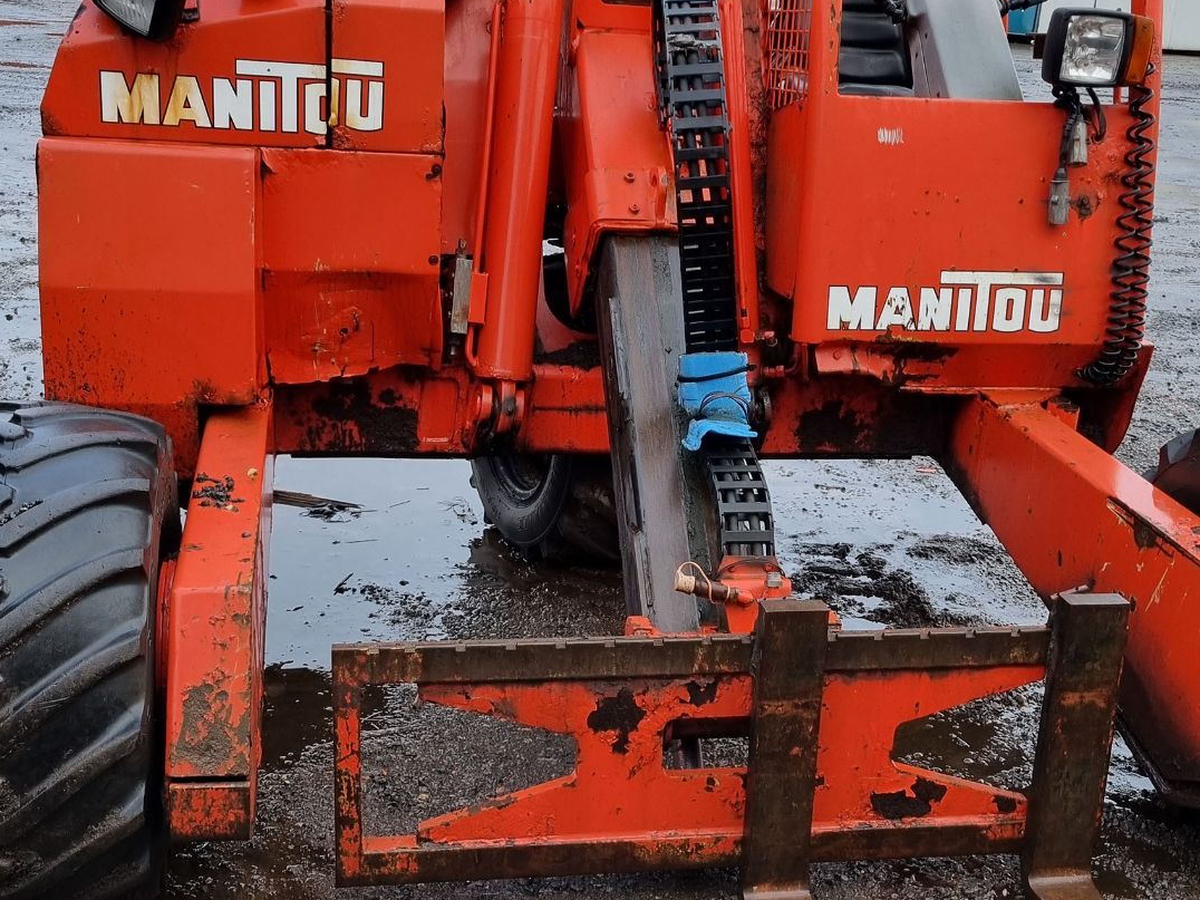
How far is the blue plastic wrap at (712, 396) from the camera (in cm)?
348.0
